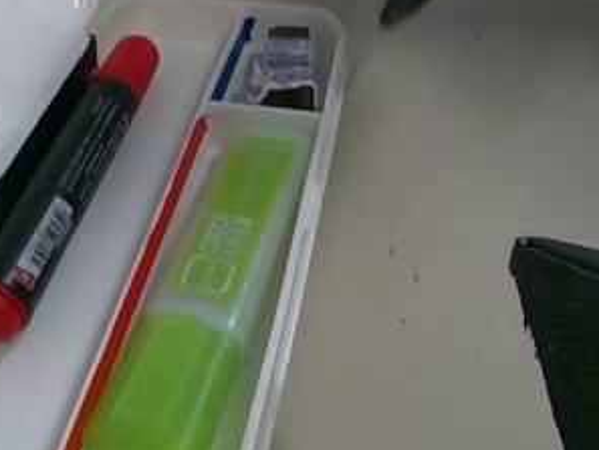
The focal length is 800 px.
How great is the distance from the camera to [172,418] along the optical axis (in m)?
0.172

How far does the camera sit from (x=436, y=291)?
213 mm

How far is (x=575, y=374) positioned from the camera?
94 mm

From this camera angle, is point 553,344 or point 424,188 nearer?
point 553,344

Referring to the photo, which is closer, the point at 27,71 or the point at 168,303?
the point at 168,303

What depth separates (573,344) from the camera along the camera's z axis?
94 millimetres

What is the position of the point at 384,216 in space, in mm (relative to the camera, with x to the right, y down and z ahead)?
(23, -3, 232)

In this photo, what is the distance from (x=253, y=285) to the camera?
0.668ft

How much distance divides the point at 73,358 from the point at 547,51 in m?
0.198

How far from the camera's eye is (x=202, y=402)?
0.177 m

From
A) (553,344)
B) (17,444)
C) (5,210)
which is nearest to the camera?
(553,344)

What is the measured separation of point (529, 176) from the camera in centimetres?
24.4

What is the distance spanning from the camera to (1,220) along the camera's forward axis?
0.209 meters

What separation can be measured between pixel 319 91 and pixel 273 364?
0.111 meters

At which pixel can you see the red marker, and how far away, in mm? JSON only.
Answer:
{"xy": [67, 186], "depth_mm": 215}

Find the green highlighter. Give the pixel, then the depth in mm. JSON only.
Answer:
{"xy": [200, 315], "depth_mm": 193}

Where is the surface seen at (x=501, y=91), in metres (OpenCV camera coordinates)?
(0.066, -0.045, 0.274)

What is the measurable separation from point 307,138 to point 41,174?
0.079 metres

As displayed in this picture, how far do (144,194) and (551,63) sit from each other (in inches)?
5.92
